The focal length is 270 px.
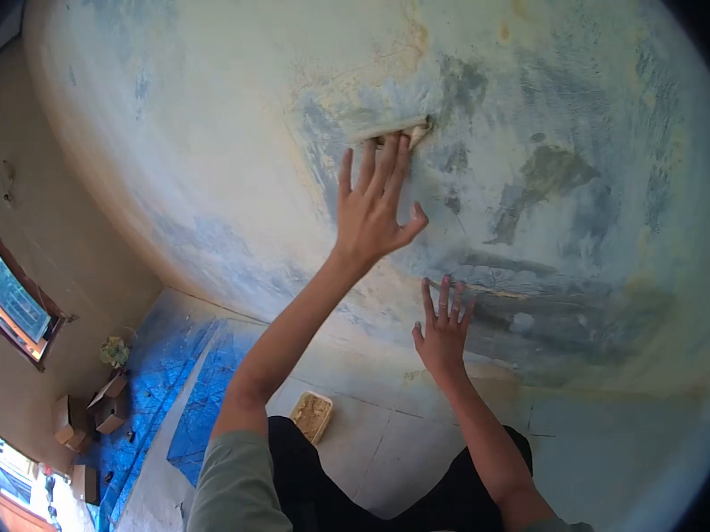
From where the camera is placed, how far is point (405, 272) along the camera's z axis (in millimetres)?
485

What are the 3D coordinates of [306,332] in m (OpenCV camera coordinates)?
(-0.062, 0.086, 0.340)

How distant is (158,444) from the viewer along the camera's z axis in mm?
806

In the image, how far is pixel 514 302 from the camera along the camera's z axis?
0.413 m

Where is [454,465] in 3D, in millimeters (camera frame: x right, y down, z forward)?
(195, 375, 388)

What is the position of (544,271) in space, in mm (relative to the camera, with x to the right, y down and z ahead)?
(286, 7, 338)

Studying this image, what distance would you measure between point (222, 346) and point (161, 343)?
58.0 centimetres

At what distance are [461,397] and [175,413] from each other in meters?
1.173

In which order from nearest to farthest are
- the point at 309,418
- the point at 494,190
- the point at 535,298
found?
1. the point at 494,190
2. the point at 535,298
3. the point at 309,418

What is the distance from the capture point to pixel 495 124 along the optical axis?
233 mm

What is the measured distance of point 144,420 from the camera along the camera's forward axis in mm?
914

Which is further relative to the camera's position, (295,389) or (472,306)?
(295,389)

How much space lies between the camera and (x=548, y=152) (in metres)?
0.223

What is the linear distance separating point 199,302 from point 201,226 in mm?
903

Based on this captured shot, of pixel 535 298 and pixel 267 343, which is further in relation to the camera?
pixel 535 298

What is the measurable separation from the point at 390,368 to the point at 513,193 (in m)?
0.670

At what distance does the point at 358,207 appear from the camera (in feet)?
1.054

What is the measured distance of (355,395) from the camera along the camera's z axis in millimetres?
779

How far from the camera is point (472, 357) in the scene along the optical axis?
0.595 meters

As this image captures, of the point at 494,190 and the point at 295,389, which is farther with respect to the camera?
the point at 295,389

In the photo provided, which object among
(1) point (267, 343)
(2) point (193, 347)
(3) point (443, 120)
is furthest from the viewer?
(2) point (193, 347)

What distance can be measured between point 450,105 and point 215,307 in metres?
1.415

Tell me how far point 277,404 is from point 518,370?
30.34 inches
